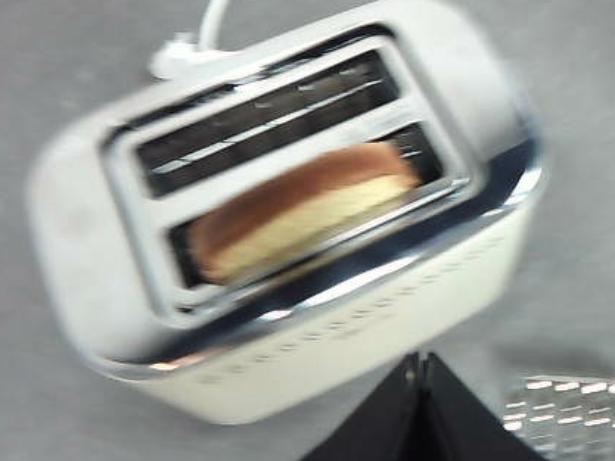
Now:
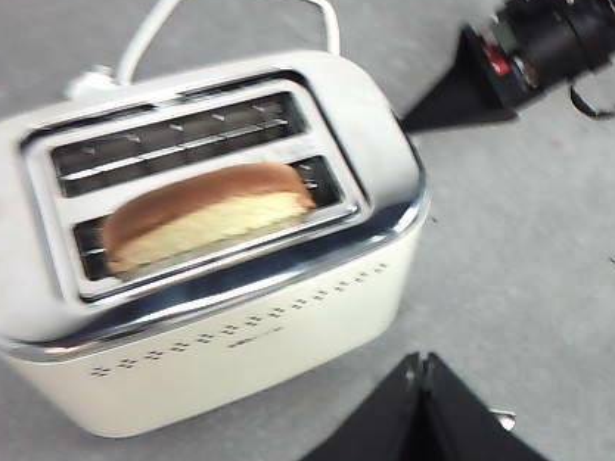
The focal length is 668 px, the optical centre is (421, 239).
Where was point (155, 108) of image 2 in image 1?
[238, 87]
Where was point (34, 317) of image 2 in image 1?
[134, 334]
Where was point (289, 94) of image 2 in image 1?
[377, 52]
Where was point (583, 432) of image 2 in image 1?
out of view
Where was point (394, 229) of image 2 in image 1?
[507, 201]
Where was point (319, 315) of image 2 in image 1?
[428, 297]
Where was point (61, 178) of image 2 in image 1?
[150, 175]
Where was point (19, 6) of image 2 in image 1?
out of view
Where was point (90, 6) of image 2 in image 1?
out of view
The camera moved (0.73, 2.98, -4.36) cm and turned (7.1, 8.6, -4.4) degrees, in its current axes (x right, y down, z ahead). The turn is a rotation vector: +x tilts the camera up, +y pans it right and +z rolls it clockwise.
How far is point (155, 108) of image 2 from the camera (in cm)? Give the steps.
In image 1: (238, 87)
Lens distortion: small
Corrected for the turn = (238, 87) rotated by (-7.1, -8.6, 4.4) degrees = (140, 149)
Shift in y = 149 − 108 = 41 px
Pixels from centre = 149 − 239 = -90 px
Depth = (focal length × move down − pixels from centre × move ahead) ÷ shift = (668 × 2.98 − (-90) × (-4.36)) ÷ 41 = (1990.64 − 392.4) ÷ 41 = 1598.24 ÷ 41 = 39.0 cm
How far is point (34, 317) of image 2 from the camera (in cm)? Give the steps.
In image 1: (134, 334)
Lens distortion: small
Corrected for the turn = (134, 334) rotated by (-7.1, -8.6, 4.4) degrees = (-14, 403)
Shift in y = 403 − 317 = 86 px
Pixels from centre = 403 − 239 = 164 px
Depth = (focal length × move down − pixels from centre × move ahead) ÷ shift = (668 × 2.98 − 164 × (-4.36)) ÷ 86 = (1990.64 − (-715.04)) ÷ 86 = 2705.68 ÷ 86 = 31.5 cm
